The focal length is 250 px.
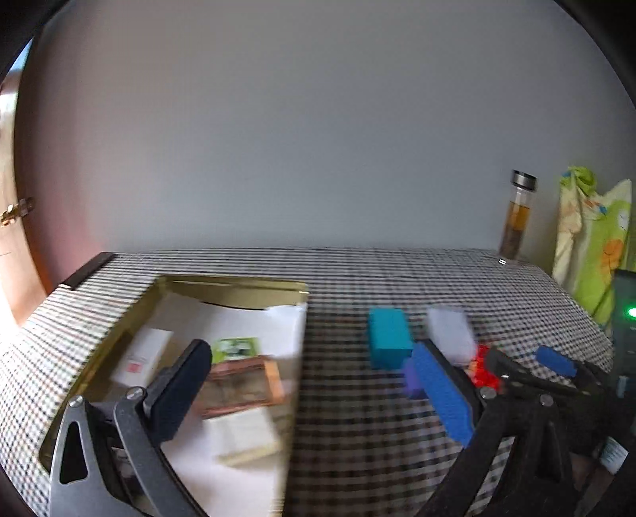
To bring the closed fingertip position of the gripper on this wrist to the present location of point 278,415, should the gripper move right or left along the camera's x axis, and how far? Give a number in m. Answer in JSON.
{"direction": "left", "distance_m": 0.026}

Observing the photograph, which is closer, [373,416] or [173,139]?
[373,416]

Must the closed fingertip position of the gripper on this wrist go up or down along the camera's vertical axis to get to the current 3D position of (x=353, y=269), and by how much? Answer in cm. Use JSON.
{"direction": "up", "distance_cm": 3.9}

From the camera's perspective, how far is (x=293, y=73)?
32.1cm

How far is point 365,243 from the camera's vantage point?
1.575 ft

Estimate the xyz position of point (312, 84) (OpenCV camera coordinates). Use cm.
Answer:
(0.2, -32.8, 33.2)

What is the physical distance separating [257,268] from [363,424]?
0.297 meters

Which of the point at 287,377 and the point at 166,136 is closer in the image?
the point at 287,377

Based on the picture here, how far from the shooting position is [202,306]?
0.285m

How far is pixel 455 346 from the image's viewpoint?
21.8 cm

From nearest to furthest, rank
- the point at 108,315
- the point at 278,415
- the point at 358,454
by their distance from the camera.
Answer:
the point at 358,454 → the point at 278,415 → the point at 108,315

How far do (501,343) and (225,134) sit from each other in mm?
549

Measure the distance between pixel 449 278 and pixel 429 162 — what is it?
22.4cm

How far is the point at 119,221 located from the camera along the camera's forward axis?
449 mm

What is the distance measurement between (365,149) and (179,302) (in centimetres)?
39.0

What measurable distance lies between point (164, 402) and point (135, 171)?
541 mm

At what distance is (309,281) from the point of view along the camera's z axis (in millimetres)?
365

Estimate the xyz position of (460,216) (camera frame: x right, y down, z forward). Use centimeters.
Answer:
(32.5, -12.1, 44.6)

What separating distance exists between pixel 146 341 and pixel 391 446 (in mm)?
244

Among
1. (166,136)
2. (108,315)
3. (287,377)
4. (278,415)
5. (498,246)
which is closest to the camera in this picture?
(278,415)

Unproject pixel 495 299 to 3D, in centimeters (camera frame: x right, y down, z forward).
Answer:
(30.5, 4.6, 31.4)

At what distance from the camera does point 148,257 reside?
0.438m

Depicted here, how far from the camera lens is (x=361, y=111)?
356 millimetres

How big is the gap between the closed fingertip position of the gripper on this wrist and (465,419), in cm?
9.1

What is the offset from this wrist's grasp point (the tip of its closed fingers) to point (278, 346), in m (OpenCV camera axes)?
(-0.033, 0.042, 0.111)

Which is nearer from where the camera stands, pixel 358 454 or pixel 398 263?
pixel 358 454

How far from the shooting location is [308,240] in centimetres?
47.9
